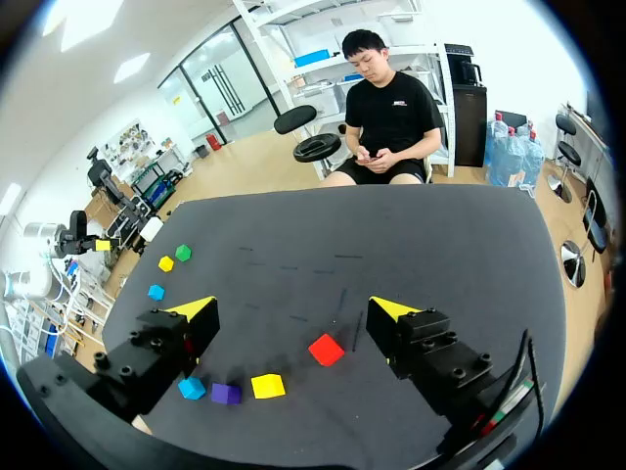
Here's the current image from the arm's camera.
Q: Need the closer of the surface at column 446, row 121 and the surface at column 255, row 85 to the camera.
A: the surface at column 446, row 121
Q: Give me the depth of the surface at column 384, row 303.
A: 9.5 cm
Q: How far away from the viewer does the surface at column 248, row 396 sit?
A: 21.8 cm
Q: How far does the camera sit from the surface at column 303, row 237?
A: 39.4 cm
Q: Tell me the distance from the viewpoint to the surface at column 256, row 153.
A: 301.0 cm
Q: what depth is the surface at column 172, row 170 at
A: 371.4 cm
